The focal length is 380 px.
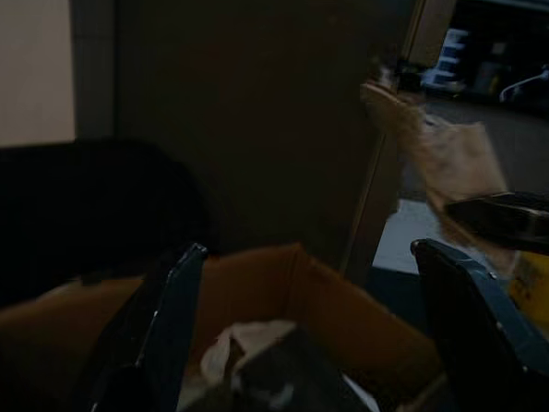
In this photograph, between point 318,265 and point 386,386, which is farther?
point 318,265

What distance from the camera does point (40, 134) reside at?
0.590 meters

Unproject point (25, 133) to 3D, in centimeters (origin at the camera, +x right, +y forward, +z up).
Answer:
(-38.8, 59.2, 11.3)

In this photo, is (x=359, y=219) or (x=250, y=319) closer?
(x=250, y=319)

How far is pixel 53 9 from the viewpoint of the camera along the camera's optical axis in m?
0.521

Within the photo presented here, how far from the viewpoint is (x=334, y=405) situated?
384 mm

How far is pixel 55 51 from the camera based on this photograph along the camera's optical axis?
54.2 cm

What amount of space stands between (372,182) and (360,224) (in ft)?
0.295

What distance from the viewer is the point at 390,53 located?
0.607m

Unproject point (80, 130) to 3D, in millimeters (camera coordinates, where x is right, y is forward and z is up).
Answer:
(-305, 597, 119)

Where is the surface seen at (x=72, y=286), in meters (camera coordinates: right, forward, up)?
(-0.257, 0.483, -0.103)

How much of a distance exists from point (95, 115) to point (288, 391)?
52.2 cm

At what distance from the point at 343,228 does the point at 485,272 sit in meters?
0.666

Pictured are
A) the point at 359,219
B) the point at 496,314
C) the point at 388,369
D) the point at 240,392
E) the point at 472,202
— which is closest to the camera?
the point at 496,314

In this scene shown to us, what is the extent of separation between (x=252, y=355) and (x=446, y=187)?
30.4 cm

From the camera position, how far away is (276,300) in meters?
0.674

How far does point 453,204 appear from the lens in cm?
19.9

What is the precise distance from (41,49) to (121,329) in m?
0.612

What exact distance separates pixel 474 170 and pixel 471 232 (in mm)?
33

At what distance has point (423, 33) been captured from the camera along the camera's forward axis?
1.943ft

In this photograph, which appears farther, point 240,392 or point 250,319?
point 250,319

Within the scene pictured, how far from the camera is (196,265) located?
0.101 meters

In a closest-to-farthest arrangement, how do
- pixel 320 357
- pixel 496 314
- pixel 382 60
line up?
pixel 496 314, pixel 320 357, pixel 382 60
